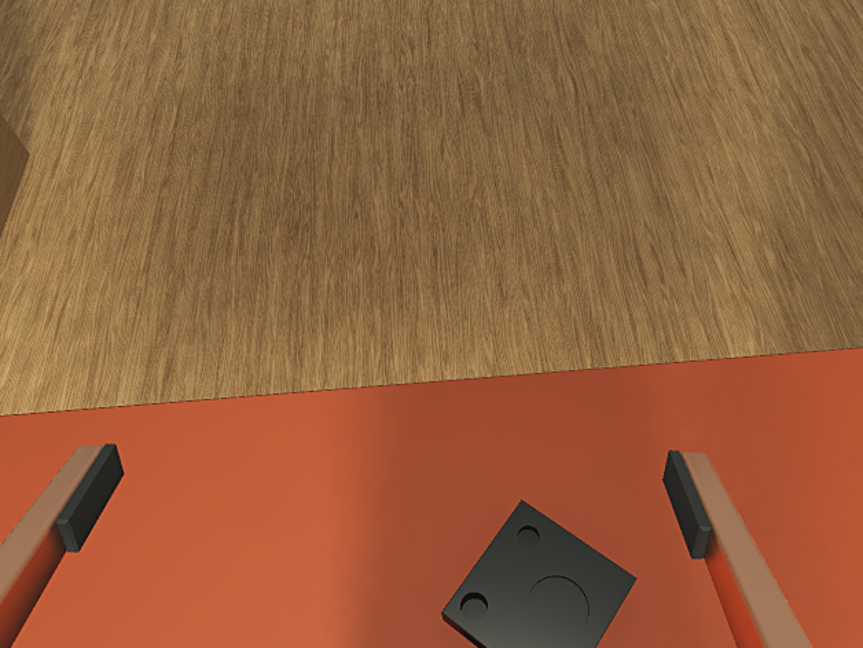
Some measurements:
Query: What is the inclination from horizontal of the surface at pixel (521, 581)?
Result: about 0°
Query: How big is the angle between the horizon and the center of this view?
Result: about 57°
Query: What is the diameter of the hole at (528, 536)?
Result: about 1.3 centimeters
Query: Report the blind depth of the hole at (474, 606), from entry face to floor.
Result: about 1.7 centimeters
